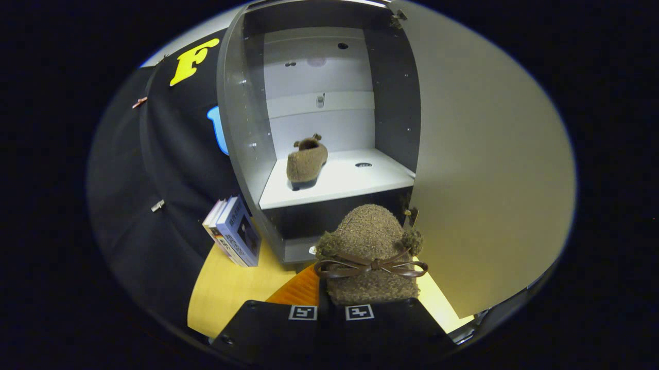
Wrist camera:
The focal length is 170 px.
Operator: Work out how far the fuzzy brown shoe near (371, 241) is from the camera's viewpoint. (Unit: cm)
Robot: about 12.1 cm
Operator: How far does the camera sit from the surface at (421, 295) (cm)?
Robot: about 34.8 cm
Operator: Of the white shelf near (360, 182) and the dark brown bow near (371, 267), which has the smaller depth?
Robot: the dark brown bow
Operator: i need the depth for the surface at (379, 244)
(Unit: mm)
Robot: about 119 mm
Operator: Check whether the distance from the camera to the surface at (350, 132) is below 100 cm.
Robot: yes
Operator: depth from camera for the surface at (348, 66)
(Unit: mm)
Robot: about 383 mm
